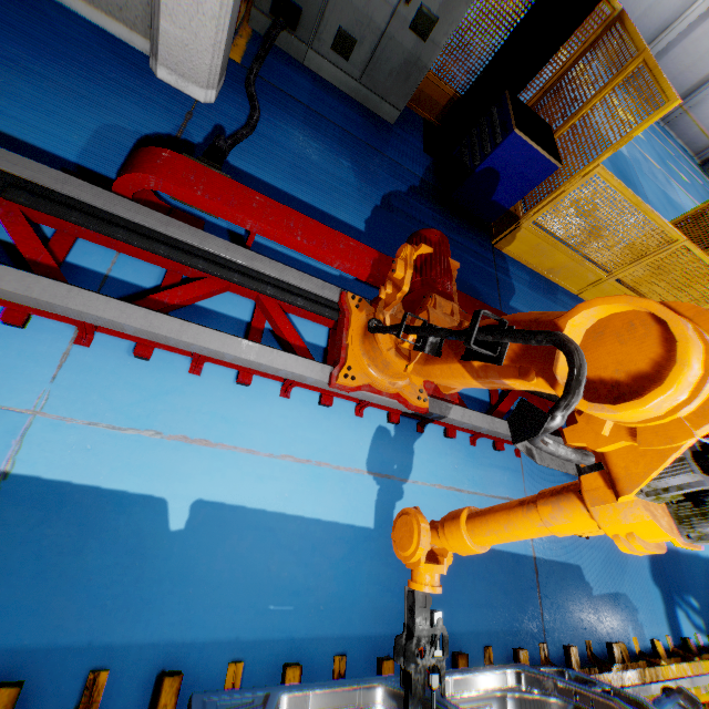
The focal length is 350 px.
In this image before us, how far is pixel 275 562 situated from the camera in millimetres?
2242

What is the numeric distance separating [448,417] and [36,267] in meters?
2.93

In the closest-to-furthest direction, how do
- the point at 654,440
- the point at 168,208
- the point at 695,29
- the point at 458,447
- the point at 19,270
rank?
the point at 654,440, the point at 19,270, the point at 168,208, the point at 458,447, the point at 695,29

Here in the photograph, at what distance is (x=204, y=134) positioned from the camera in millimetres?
3240

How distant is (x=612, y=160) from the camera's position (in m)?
10.9

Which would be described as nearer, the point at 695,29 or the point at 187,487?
the point at 187,487

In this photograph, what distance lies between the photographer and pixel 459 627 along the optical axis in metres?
2.70

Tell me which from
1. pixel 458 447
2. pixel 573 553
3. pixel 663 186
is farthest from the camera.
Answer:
pixel 663 186

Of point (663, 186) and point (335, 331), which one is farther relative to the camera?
point (663, 186)

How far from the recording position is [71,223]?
2199mm

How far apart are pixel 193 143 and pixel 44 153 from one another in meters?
1.10

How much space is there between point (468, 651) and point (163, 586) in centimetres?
225

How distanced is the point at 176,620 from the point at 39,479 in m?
1.04

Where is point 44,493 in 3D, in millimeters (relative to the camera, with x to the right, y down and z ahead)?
(-1599, 718, 1831)

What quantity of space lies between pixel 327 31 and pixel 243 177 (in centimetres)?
239

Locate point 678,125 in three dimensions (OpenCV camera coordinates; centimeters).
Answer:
(1835, -1296, 2008)

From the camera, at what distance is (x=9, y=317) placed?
1971 mm

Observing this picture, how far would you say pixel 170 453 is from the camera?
2.17 m

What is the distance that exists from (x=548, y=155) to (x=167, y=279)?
428 centimetres

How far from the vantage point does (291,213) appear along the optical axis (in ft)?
8.48

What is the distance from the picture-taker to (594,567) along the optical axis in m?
3.70

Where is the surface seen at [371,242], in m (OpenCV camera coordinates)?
(0.19, -1.22, 3.85)

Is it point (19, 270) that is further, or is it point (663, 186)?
point (663, 186)
